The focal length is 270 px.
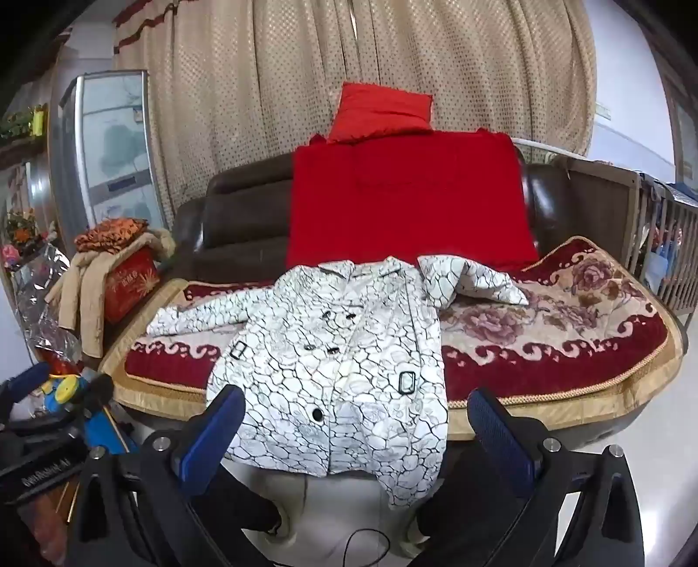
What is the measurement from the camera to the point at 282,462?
0.518m

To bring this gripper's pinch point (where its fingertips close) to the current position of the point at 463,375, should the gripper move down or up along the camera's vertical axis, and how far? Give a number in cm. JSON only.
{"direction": "down", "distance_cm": 9.0}

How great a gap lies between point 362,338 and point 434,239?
485 millimetres

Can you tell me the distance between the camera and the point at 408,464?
0.410 meters

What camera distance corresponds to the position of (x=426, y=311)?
0.521 meters

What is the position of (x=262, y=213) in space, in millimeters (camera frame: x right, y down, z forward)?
(-358, -369, 968)

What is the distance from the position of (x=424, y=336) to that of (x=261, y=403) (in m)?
0.346

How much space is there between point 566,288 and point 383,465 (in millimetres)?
705

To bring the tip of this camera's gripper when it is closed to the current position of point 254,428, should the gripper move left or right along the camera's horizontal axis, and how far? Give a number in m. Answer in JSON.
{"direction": "left", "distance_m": 0.207}

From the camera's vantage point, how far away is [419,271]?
664 mm

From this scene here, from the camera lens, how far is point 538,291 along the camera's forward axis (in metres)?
0.639

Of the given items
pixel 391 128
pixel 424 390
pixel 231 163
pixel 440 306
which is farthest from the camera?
pixel 231 163

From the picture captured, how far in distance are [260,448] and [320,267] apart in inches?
21.92

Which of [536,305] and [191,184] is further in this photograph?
[191,184]

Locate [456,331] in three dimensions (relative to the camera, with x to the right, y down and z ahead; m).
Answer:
(0.212, 0.052, 0.516)

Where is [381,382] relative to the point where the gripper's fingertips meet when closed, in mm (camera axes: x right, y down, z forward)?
(50, 98, 325)

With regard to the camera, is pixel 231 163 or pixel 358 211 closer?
pixel 358 211

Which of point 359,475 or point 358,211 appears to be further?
point 358,211

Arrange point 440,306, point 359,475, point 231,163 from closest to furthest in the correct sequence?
point 440,306
point 359,475
point 231,163

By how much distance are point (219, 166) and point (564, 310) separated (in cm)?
157.9

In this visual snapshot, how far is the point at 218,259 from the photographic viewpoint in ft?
3.246

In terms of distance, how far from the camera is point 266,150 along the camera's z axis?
109.4 cm

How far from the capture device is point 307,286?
75.1 centimetres

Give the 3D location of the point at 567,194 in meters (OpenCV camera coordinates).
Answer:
(0.899, -0.469, 0.772)

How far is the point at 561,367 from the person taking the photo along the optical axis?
1.330 ft

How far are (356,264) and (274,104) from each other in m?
0.919

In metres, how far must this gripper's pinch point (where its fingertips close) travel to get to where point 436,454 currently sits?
0.379
